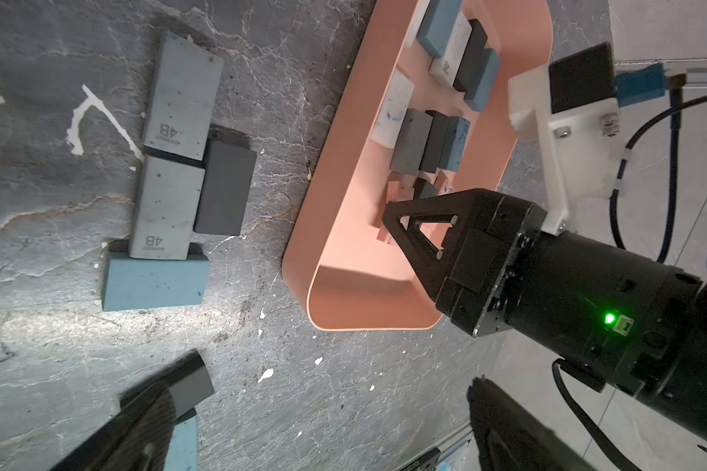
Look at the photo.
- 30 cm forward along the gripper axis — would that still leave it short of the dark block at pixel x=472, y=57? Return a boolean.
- False
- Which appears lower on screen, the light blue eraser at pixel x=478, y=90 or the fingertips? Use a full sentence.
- The fingertips are lower in the photo.
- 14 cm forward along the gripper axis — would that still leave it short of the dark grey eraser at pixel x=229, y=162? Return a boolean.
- False
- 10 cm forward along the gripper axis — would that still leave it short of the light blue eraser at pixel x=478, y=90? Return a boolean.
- True
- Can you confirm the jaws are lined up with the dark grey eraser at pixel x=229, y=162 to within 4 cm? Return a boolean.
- False
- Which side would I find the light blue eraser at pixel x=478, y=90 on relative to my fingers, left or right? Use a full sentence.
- The light blue eraser at pixel x=478, y=90 is positioned to the gripper's right.
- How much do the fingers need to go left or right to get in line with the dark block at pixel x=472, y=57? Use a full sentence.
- The left/right gap between the gripper fingers and the dark block at pixel x=472, y=57 measures 12.2 cm to the right.
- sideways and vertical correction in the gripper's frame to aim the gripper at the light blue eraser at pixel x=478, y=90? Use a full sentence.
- Aligning the claw with the light blue eraser at pixel x=478, y=90 in the tool frame takes 13.8 cm to the right and 7.0 cm up.
